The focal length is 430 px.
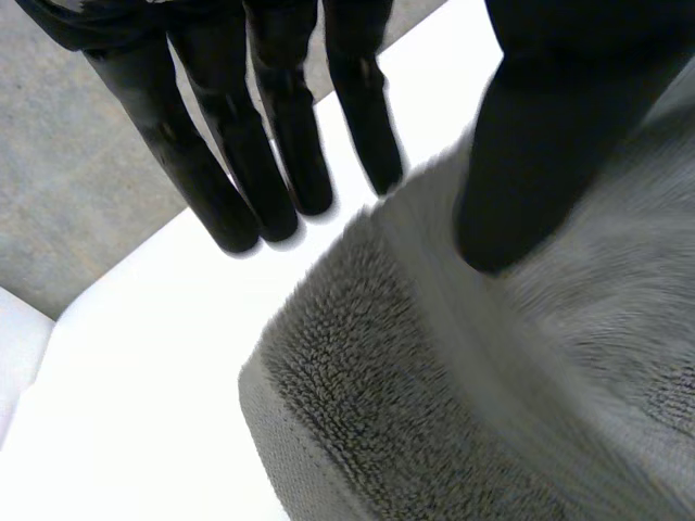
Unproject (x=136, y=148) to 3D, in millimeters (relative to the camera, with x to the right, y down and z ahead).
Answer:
(-272, -149, 543)

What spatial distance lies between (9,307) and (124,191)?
19.5 cm

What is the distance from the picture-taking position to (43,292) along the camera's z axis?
1.867 ft

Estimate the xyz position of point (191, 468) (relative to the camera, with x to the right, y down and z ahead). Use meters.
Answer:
(-0.086, 0.112, 0.232)

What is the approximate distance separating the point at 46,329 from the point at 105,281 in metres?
0.092

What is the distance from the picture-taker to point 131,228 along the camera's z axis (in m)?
0.581

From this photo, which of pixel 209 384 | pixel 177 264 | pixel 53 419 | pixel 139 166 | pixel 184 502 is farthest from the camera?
pixel 139 166

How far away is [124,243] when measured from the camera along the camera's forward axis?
0.585 m

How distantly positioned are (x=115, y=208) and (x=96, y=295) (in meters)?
0.117

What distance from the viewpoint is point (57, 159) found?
515 mm

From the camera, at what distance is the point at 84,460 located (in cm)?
29.4

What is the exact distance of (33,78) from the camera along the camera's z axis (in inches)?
18.68

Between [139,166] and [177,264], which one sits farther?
[139,166]

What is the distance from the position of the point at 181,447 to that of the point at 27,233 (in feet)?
1.462

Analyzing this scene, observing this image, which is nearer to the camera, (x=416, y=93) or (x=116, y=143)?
(x=416, y=93)

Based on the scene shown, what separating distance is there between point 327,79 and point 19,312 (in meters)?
0.499

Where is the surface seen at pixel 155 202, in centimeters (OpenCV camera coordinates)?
(-26.3, -8.4, 57.9)

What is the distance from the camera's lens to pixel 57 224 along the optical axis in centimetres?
54.3

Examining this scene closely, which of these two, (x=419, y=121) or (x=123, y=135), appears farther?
(x=123, y=135)

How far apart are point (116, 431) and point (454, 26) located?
1.798 feet

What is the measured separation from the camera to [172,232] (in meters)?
0.552

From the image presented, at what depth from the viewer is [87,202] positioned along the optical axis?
0.547 metres

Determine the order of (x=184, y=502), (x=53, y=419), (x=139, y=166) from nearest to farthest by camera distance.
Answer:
(x=184, y=502) → (x=53, y=419) → (x=139, y=166)
